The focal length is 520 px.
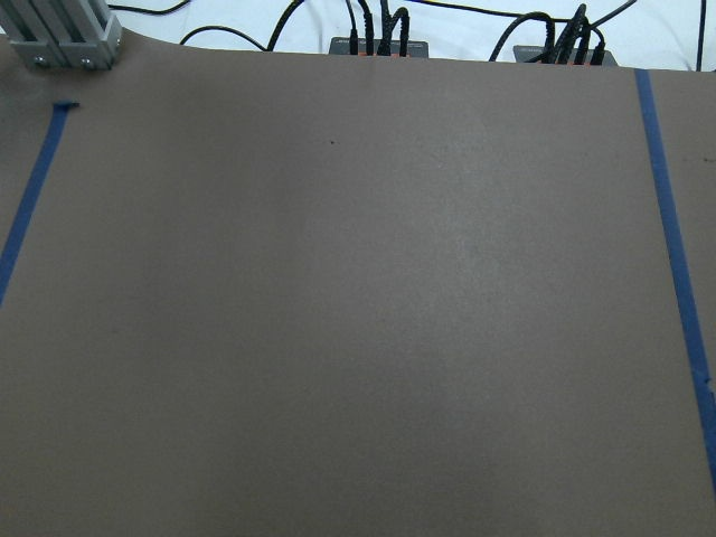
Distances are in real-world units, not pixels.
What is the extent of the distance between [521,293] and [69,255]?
0.269 meters

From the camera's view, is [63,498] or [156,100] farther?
[156,100]

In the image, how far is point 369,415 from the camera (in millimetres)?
272

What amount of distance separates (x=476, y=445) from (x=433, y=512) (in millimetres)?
39

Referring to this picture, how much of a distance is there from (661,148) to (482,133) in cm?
11.9

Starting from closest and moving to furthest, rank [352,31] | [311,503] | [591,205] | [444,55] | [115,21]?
[311,503] → [591,205] → [115,21] → [352,31] → [444,55]

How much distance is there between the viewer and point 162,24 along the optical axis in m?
0.536

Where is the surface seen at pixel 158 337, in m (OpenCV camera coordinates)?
(-0.112, 0.039, 0.289)

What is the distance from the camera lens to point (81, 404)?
0.899 ft

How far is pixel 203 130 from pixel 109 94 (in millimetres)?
75

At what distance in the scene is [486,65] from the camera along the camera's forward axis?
37.2 cm

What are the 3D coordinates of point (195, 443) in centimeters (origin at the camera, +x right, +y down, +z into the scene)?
(-8.4, 9.1, 26.6)

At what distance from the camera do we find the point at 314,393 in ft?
0.906

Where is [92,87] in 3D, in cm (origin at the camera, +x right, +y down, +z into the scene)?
(-18.6, -12.5, 35.9)

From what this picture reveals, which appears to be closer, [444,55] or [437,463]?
[437,463]

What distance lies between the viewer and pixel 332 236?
315 millimetres

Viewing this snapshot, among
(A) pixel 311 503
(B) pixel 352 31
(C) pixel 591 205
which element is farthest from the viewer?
(B) pixel 352 31

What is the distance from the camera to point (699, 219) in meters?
0.322

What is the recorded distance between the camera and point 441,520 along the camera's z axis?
0.253m

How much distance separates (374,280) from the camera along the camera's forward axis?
0.303 m

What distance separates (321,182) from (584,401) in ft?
0.654

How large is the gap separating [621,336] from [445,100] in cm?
19.1

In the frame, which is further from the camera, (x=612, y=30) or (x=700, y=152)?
(x=612, y=30)
